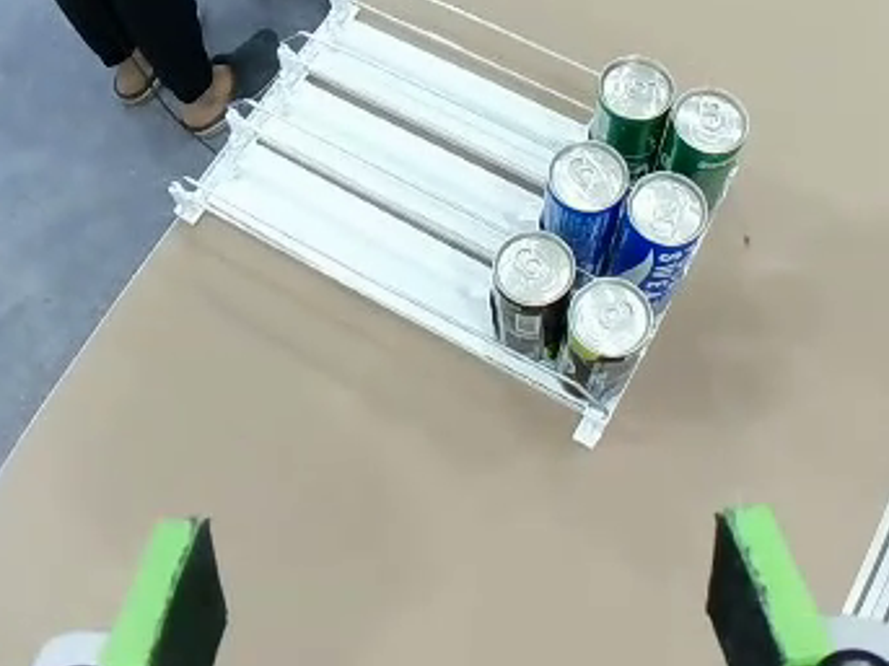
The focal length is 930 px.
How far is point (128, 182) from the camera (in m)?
1.774
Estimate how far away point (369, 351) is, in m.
0.690
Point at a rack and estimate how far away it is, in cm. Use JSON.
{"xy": [392, 156], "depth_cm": 74.9}
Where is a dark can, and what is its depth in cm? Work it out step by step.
Pixel: (535, 260)
Endpoints: (493, 295), (568, 295)
Apparent size = 568 - 493 = 75 px
True size ~ 4.7 cm
Depth = focal length * true size / apparent size = 930 * 4.7 / 75 = 58.3 cm
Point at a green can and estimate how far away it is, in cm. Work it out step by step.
Pixel: (708, 130)
Endpoints: (669, 131), (737, 157)
Apparent size = sqrt((737 - 669)**2 + (157 - 131)**2) = 73 px
True size ~ 4.8 cm
Depth = focal length * true size / apparent size = 930 * 4.8 / 73 = 61.2 cm
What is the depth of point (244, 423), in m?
0.668
